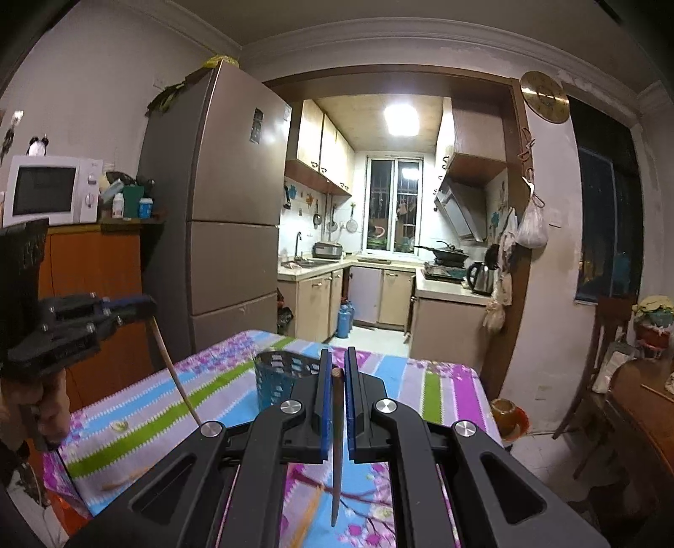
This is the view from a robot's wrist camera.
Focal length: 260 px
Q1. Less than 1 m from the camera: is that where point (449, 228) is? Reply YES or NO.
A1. NO

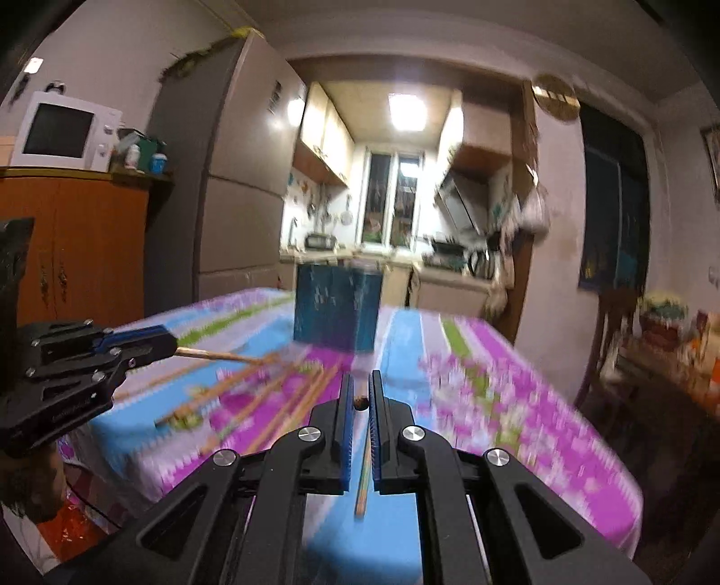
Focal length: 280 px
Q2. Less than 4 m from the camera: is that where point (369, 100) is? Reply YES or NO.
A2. YES

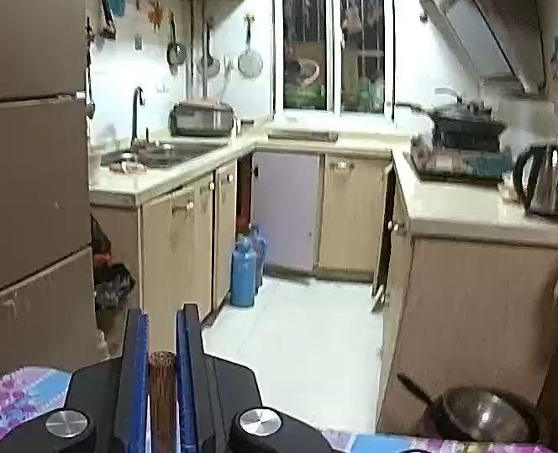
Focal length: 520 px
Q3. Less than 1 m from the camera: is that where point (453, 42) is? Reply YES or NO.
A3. NO

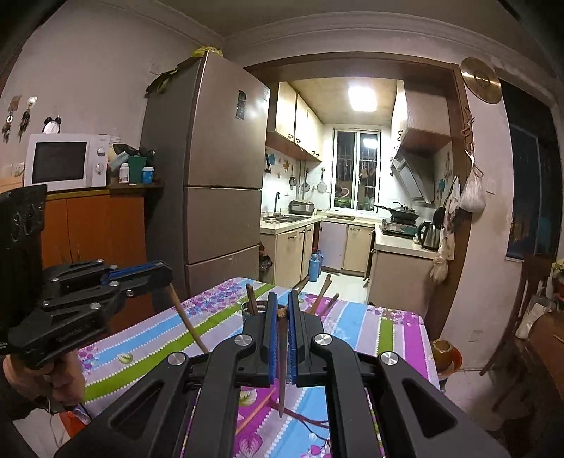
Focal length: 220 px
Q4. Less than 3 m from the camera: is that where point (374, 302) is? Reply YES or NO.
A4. YES

